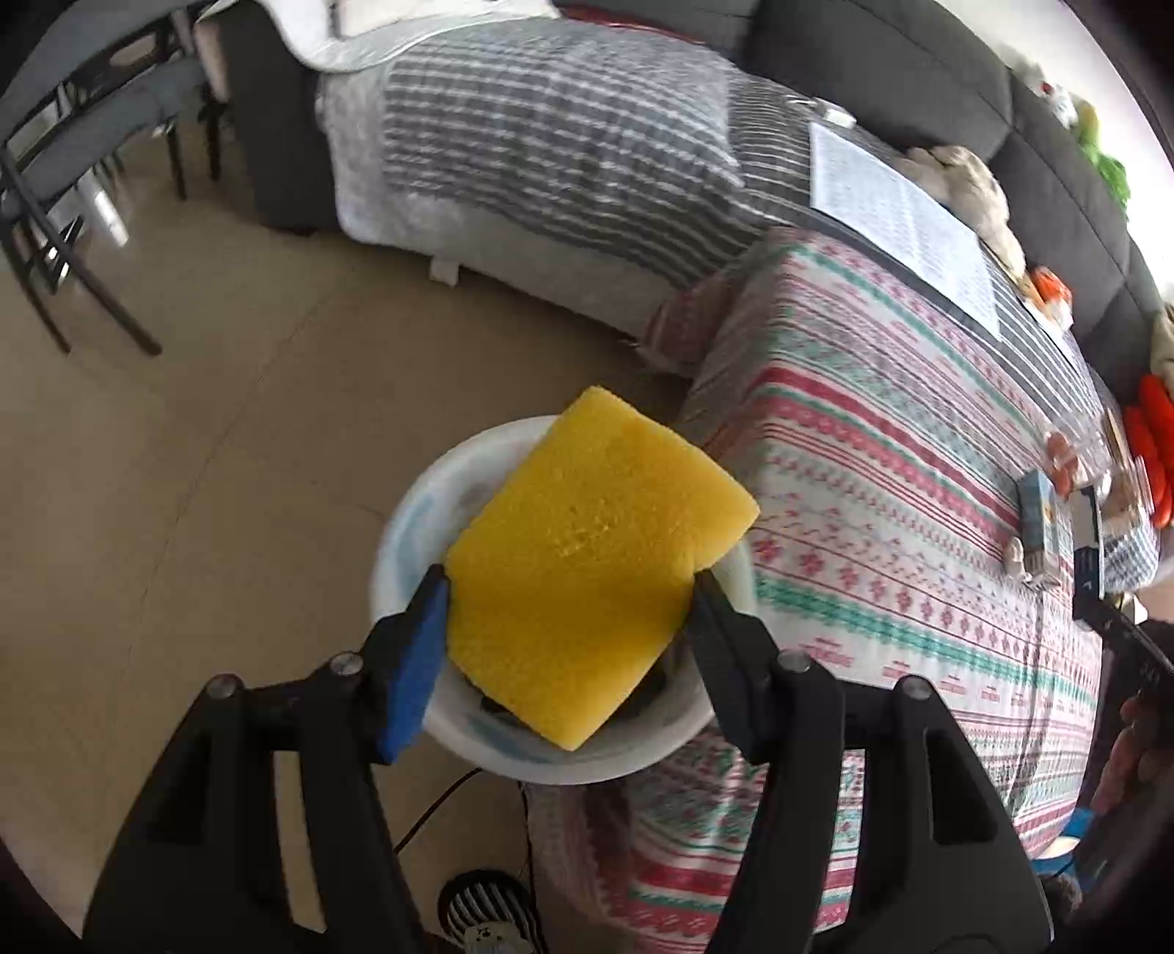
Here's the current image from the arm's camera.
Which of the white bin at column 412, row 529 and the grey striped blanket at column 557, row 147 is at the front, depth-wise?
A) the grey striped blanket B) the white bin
B
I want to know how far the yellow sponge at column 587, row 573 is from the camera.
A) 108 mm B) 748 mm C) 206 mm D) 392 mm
A
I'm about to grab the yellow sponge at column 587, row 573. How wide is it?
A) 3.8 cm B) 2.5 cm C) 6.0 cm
C
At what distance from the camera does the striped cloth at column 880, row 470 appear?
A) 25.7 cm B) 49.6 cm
A
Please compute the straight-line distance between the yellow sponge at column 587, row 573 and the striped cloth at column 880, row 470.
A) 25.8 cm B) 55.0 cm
A
